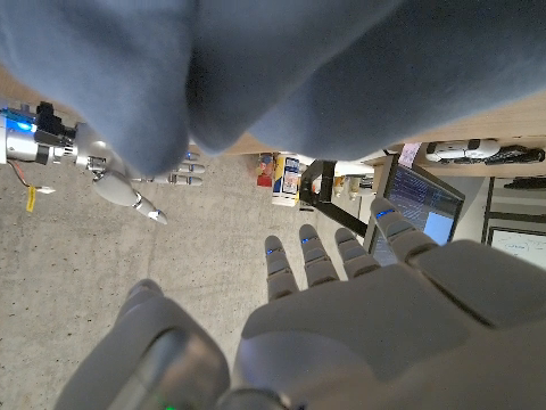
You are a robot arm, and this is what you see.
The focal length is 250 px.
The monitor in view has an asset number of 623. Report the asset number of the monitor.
623
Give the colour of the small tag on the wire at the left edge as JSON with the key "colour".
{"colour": "yellow"}
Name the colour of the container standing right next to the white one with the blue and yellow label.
red
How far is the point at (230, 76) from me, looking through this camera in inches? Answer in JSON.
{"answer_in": 2.6}
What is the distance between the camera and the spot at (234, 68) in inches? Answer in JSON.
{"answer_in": 2.5}
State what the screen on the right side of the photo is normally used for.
displaying computer output
